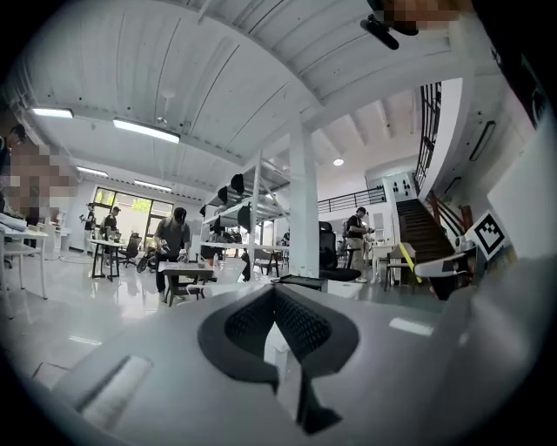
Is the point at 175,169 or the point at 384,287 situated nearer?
the point at 384,287

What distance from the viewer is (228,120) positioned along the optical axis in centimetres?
177.1

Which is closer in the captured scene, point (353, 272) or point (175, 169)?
point (353, 272)

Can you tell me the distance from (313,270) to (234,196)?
1.722 metres

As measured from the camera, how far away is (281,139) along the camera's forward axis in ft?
6.344

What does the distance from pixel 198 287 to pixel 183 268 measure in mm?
499

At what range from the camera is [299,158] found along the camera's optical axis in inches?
57.61

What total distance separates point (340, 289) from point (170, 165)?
166.17 inches

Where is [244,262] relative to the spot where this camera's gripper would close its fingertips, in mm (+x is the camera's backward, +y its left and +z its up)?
(-913, 261, -286)

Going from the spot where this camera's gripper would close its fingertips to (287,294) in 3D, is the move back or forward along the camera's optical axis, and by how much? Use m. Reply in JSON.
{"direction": "back", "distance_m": 0.027}

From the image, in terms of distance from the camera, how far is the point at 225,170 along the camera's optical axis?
326.0 cm

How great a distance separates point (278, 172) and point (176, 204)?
438.5 centimetres

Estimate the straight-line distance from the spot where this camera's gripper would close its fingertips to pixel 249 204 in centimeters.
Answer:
112.4

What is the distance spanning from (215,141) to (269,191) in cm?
189.4

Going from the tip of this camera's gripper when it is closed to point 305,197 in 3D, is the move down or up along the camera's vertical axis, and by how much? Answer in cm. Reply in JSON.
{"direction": "up", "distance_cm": 29.7}

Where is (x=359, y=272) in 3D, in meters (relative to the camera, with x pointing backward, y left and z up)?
(-1.377, -1.030, -0.626)

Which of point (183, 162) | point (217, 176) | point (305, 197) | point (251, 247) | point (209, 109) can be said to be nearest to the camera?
point (251, 247)

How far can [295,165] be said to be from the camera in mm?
1498

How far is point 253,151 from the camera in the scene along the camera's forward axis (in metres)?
2.550

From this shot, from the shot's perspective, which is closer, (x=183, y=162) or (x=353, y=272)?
(x=353, y=272)

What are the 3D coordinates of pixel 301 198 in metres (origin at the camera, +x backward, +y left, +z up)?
(-1.351, -0.277, 0.240)

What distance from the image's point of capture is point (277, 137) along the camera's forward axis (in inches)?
77.48

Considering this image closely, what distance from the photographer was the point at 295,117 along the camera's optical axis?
1.658 meters

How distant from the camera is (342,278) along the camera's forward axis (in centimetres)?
130.7

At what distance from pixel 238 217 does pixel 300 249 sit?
659 mm

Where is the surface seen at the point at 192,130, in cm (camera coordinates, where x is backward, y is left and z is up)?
(-184.8, 147.9, 163.1)

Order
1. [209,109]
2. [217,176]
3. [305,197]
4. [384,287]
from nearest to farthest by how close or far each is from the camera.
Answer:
1. [305,197]
2. [209,109]
3. [384,287]
4. [217,176]
